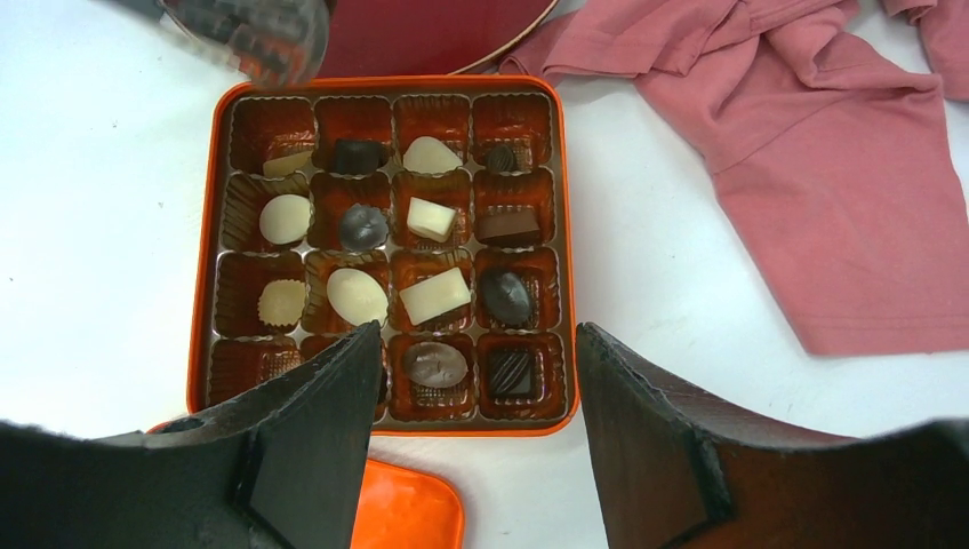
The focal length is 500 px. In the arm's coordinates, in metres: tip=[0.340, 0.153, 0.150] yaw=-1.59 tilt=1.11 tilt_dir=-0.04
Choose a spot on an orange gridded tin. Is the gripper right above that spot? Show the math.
Orange gridded tin: pixel (479, 113)
Spot straight below the gripper: (471, 355)
Gap right in the picture ~ 0.003 m
Gap up in the picture ~ 0.134 m
Picture right, in the arm's axes = (cos(yaw), sin(yaw)) = (cos(-1.59), sin(-1.59)) = (-0.019, -1.000)
Picture up, in the arm's axes = (-sin(yaw), cos(yaw)) = (1.000, -0.019)
Move = gap right * picture right + gap up * picture up = 0.003 * (-0.019, -1.000) + 0.134 * (1.000, -0.019) = (0.134, -0.006) m
Target = tip + move = (0.340, 0.153) + (0.134, -0.006) = (0.474, 0.147) m
Length of the move = sqrt(0.134**2 + (-0.006)**2) = 0.134 m
Lined up (within 0.02 m)? 0.134 >= 0.02, so no
